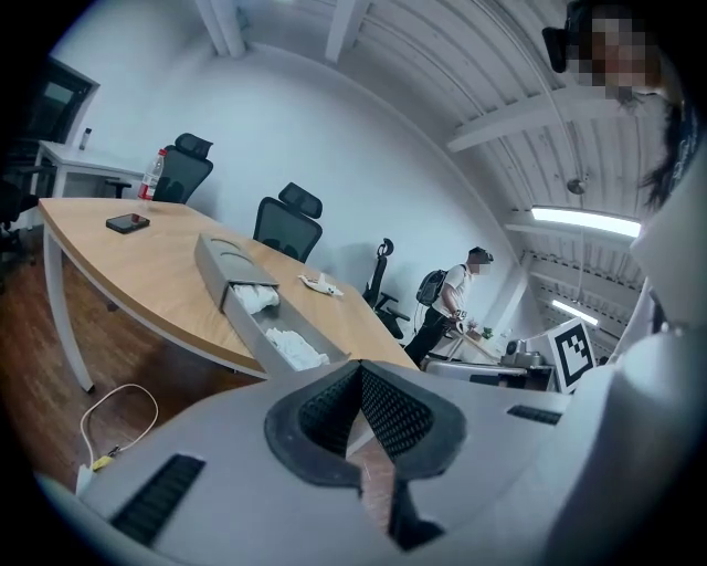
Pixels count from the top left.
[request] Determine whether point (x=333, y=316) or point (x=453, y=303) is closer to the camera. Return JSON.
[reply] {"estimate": "point (x=333, y=316)"}
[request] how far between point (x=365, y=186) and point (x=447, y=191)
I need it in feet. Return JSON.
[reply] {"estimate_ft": 4.0}
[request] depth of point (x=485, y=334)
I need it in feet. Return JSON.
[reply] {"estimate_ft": 7.6}
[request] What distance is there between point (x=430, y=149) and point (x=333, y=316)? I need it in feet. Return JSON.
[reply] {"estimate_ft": 8.0}
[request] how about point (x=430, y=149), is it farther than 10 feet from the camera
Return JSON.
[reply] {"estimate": false}
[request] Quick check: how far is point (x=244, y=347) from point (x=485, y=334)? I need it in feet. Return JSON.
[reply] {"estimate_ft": 10.7}
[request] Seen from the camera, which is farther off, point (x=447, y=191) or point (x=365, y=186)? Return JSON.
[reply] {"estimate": "point (x=447, y=191)"}
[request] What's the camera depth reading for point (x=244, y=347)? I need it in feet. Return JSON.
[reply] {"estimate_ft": 0.7}
